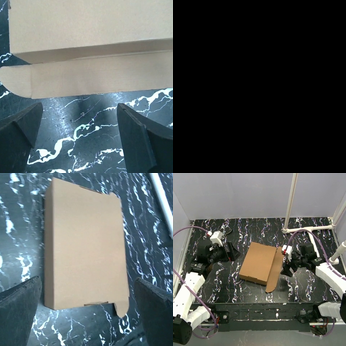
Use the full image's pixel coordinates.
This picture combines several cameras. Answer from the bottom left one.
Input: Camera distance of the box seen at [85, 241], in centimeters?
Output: Roughly 33.0 centimeters.
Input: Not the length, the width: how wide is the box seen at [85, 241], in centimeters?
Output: Roughly 19.1 centimeters.
